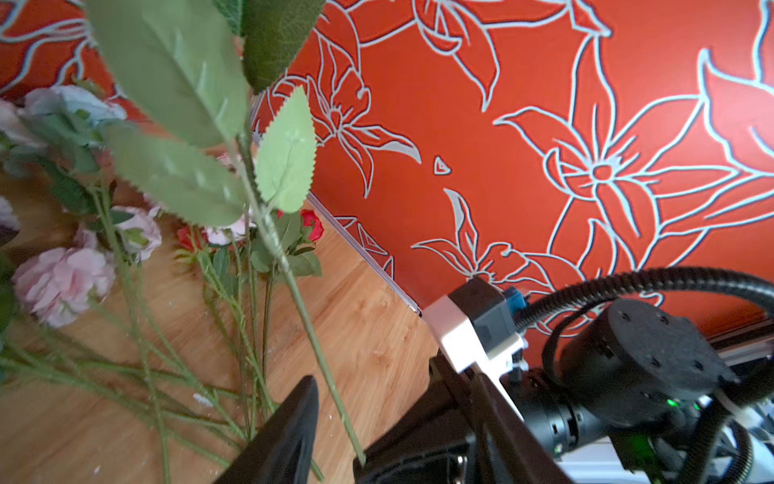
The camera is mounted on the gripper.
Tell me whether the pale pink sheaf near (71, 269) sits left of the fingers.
Yes.
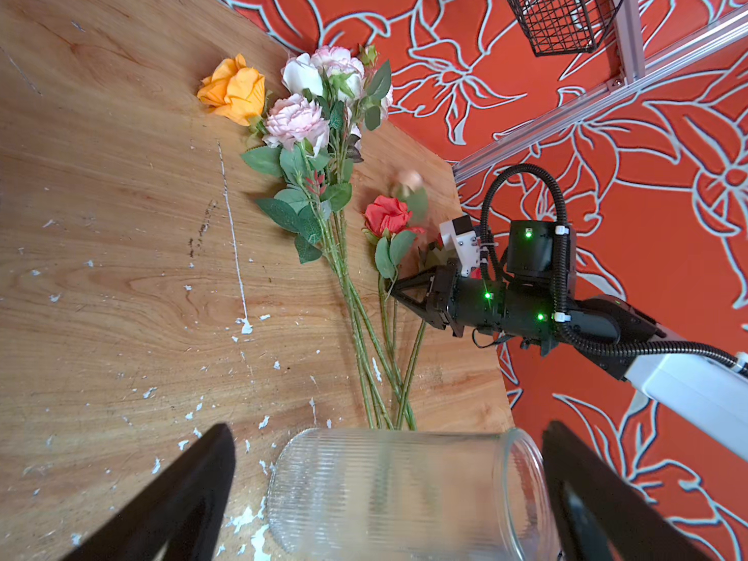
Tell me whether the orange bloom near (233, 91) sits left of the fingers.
Yes.
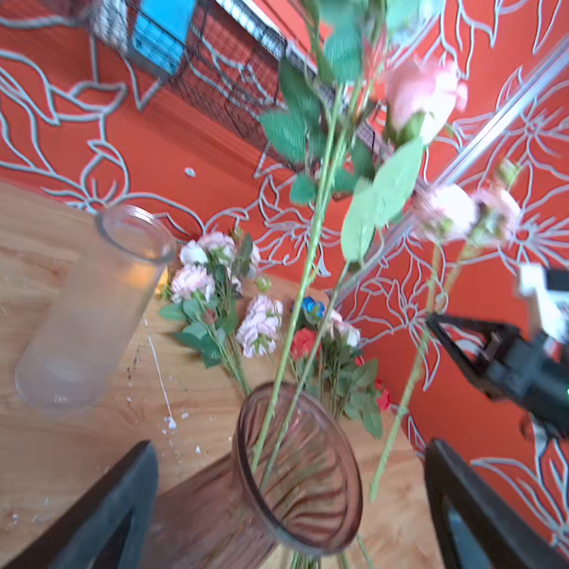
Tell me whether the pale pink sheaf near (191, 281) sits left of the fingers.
Yes.
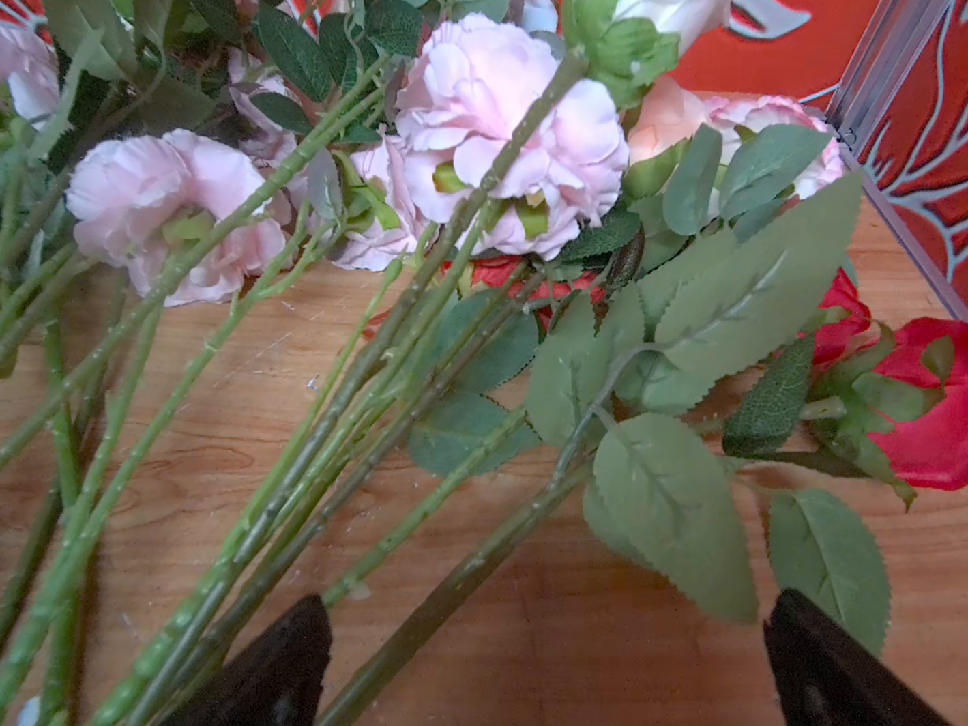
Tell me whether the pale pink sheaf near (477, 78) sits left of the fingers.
Yes.
